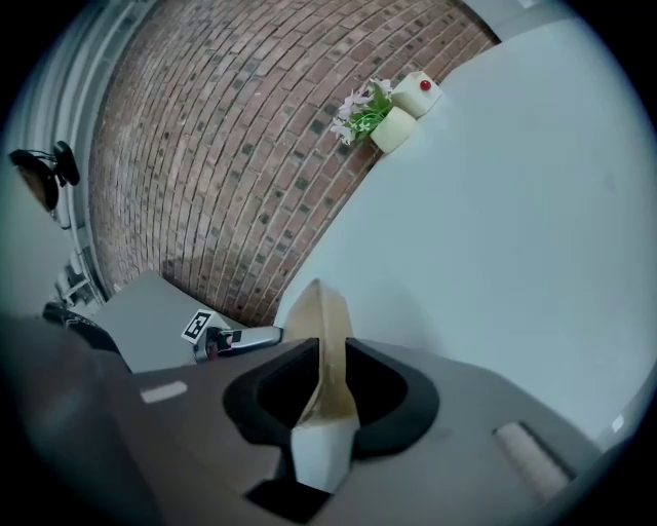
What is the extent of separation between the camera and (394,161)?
300 mm

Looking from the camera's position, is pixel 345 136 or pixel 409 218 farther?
pixel 345 136

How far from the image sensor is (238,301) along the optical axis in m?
0.73

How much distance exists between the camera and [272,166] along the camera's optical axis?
17.67 inches

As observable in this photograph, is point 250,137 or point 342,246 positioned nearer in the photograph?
point 342,246

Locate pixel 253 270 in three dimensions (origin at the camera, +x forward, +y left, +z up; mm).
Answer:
(640, 333, -37)

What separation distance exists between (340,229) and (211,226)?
1.721ft

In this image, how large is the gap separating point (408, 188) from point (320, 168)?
0.35 m

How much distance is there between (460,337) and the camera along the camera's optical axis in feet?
0.25

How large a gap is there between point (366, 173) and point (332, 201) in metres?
0.15

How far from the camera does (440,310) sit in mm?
98

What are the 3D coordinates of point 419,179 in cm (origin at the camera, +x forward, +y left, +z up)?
(19.3, -13.2, 12.1)

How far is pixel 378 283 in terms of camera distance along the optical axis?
0.17 meters

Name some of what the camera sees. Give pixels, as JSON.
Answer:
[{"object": "container wall", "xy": [324, 338]}]

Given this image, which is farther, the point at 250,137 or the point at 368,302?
the point at 250,137

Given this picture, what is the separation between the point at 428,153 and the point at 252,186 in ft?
1.70

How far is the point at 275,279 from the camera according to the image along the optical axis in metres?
0.67

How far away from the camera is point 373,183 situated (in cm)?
35.9
